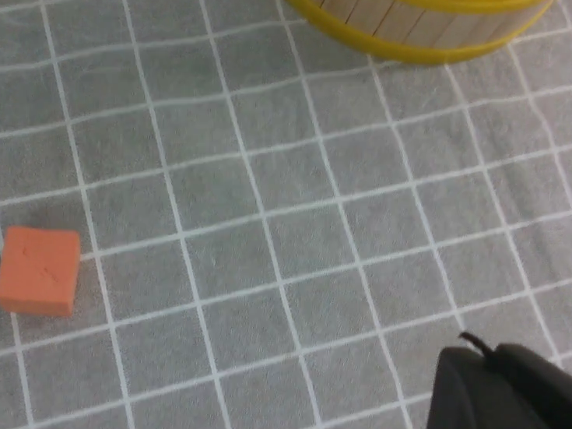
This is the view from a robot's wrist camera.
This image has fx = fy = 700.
<question>Is the gap between the camera and the spot at pixel column 369, row 8 smaller than 200 mm?</question>
<answer>no</answer>
<question>Is the grey tablecloth at column 252, row 246 or the spot at pixel column 542, row 113 the nearer one?</question>
<answer>The grey tablecloth at column 252, row 246 is nearer the lens.</answer>
<question>The spot at pixel column 382, row 259: how much farther than the spot at pixel column 215, row 422?</question>
<answer>58 mm.</answer>
<question>For this image, is the spot at pixel column 404, row 332 less than 1000 mm away from the camera?</question>
<answer>yes</answer>
